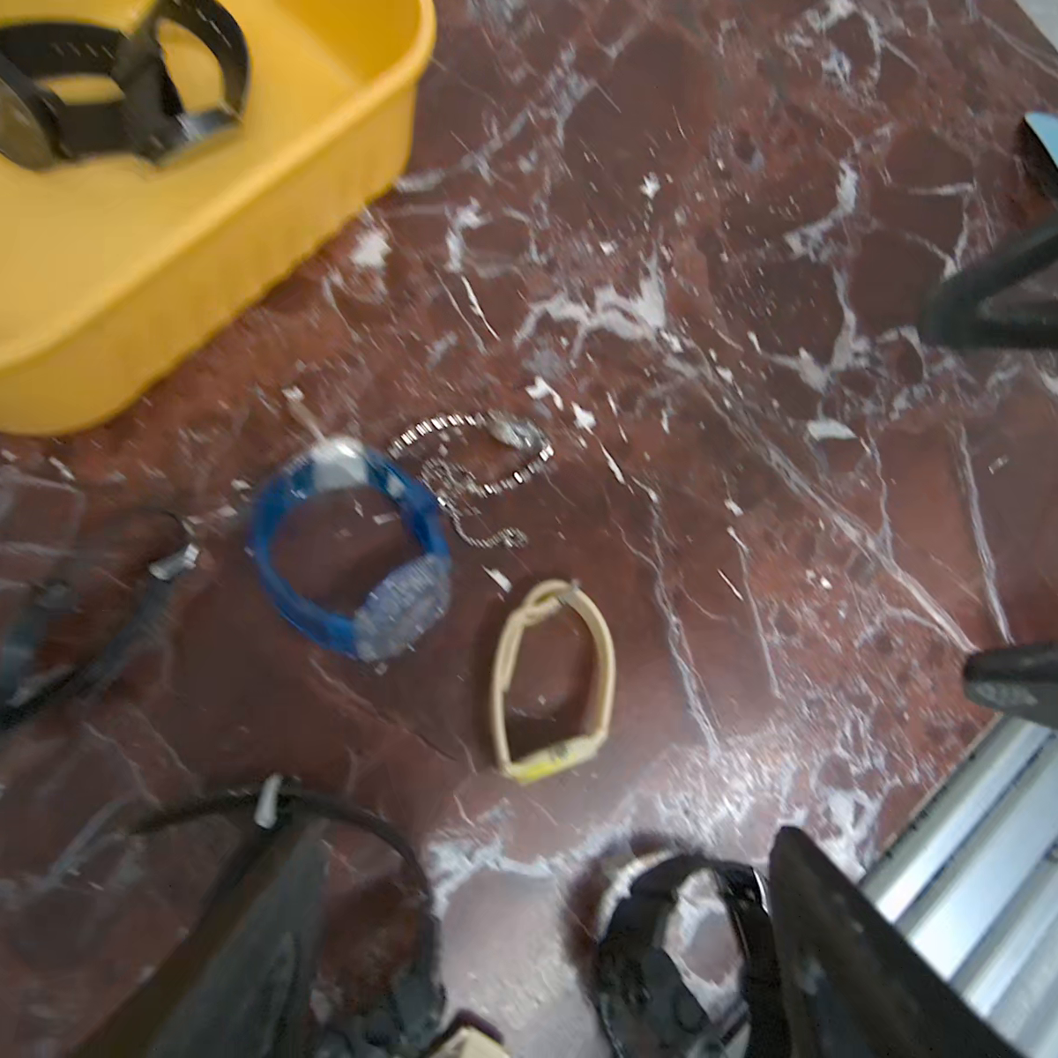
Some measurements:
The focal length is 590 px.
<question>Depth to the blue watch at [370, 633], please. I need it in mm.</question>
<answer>199 mm</answer>
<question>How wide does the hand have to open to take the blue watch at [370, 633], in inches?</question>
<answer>3.1 in</answer>
